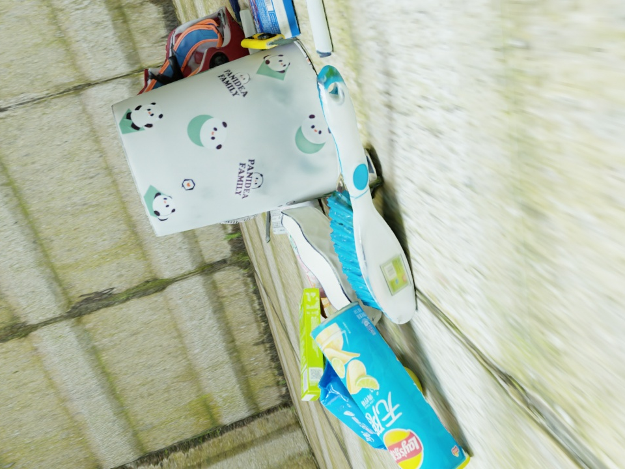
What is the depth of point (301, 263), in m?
0.933
